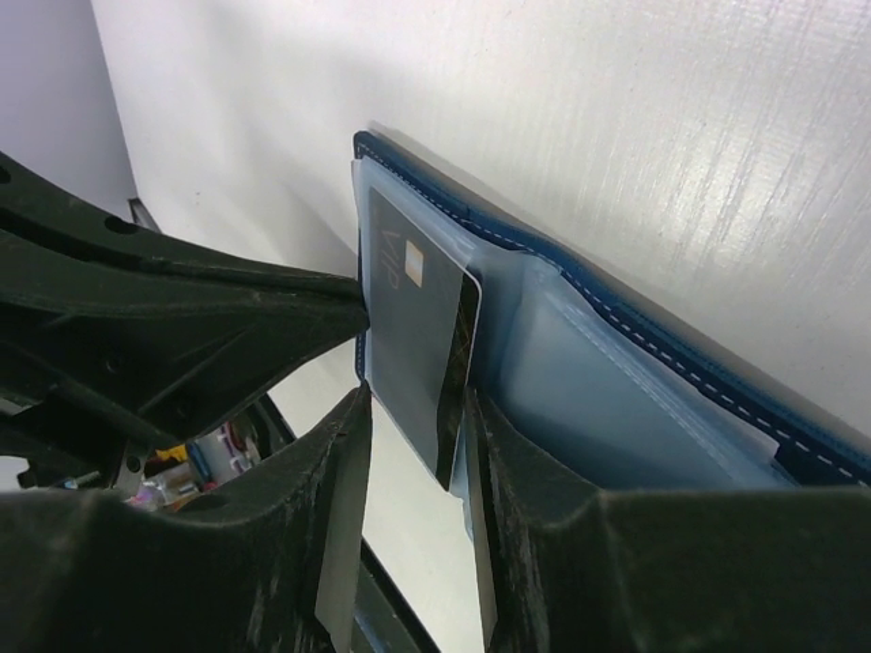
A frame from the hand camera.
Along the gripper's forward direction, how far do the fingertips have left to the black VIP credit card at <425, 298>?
1.8 centimeters.
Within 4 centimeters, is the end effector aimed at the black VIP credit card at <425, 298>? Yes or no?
Yes.
